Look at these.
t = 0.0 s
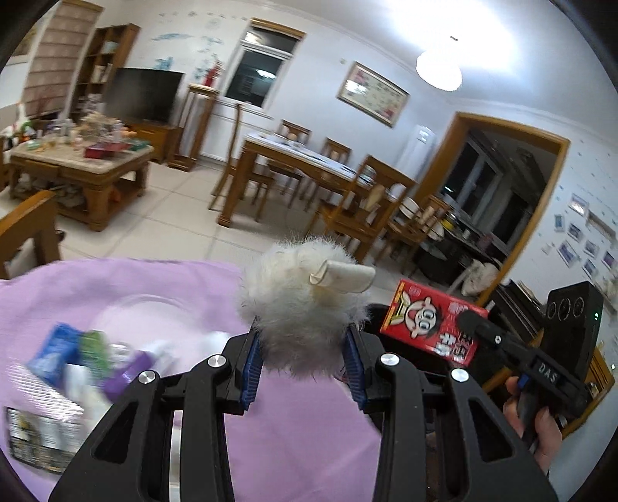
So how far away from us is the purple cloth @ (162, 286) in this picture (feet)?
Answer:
0.9
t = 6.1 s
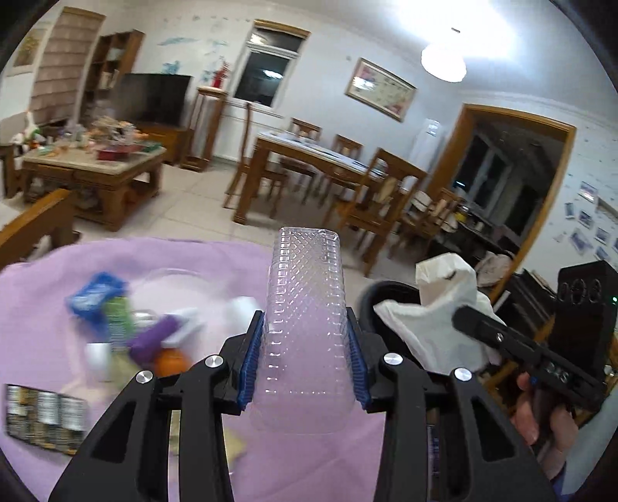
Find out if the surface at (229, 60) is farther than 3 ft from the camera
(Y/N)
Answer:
Y
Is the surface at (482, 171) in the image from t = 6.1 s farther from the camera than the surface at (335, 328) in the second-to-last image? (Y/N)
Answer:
Y
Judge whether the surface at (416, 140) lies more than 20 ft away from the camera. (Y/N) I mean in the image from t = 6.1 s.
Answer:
N
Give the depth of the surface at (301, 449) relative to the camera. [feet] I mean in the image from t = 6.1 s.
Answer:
0.5
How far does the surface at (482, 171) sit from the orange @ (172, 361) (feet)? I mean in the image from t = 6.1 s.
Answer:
17.0
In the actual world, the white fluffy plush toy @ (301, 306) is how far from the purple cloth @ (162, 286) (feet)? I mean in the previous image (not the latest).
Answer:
0.9
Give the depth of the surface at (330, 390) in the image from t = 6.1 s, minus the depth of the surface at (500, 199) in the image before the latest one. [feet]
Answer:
-11.9
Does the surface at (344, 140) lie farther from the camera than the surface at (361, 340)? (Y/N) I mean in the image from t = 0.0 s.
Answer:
Y
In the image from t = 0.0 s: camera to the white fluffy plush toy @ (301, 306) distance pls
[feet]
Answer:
0.3
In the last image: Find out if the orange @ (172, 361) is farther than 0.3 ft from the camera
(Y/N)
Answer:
Y
